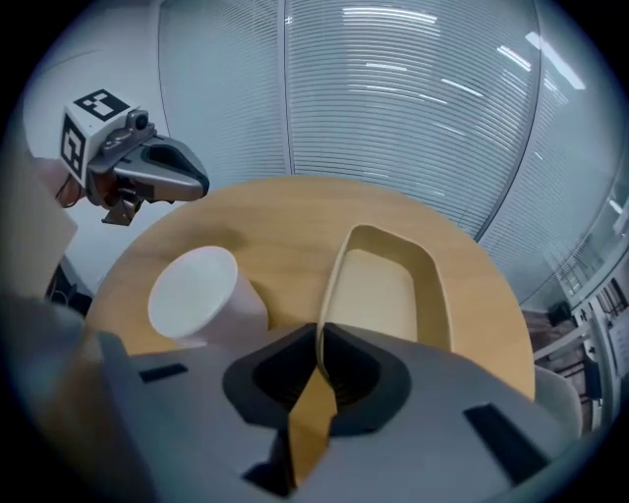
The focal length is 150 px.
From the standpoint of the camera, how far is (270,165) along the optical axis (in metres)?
0.71

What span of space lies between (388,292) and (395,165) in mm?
628

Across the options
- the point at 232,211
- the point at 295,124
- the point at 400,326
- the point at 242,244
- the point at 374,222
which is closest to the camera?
the point at 400,326

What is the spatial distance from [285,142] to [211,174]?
26.50 inches

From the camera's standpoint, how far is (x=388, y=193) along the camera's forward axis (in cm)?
45.7

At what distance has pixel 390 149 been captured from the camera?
20.33 inches

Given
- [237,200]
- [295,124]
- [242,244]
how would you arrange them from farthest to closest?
[295,124] → [237,200] → [242,244]

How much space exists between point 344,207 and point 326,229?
10.7 cm

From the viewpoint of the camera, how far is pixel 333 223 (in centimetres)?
32.5

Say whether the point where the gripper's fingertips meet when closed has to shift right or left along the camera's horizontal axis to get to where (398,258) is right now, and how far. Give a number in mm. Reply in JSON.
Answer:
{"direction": "right", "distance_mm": 111}

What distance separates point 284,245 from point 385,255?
0.18 m

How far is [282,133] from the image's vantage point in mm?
580

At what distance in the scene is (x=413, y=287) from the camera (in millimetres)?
164

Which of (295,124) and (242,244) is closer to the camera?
(242,244)

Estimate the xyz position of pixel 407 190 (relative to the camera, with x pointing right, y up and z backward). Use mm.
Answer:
(419, 275, -602)

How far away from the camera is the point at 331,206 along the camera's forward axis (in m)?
0.38

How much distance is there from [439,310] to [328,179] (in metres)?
0.55

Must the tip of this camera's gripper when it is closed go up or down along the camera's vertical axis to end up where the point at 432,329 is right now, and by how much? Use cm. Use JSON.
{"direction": "down", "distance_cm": 3.4}

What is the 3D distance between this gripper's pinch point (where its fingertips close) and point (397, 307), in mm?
107

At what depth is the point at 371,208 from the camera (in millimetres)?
373

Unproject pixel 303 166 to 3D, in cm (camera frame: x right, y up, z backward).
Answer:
(-7.0, 41.2, -68.1)

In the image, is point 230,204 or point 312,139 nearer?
point 230,204

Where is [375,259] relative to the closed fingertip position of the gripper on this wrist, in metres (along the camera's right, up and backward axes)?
(0.080, 0.040, -0.071)

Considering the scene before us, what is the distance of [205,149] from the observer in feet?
2.48

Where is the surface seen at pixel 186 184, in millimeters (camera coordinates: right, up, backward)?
(-141, 70, -121)

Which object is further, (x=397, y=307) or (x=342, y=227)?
(x=342, y=227)

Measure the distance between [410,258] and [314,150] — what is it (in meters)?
0.66
